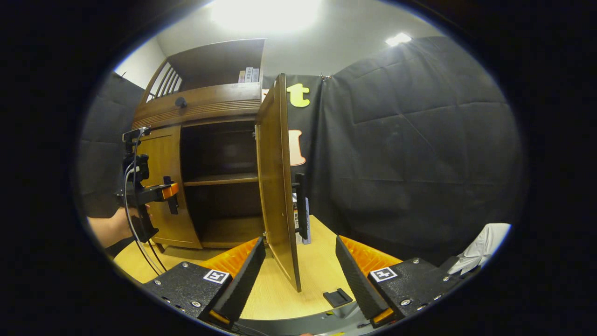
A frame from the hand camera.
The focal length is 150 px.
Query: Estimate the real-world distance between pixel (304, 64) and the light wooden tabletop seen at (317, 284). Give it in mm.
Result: About 1948 mm, straight-line.
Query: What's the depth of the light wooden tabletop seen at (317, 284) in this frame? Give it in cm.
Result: About 35.4 cm from the camera.
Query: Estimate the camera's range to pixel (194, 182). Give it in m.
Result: Looks like 0.412 m.
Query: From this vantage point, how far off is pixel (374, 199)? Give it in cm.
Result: Close to 72.9 cm.
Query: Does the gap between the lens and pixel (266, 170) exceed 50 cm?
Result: No.
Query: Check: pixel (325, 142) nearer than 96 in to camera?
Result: Yes.
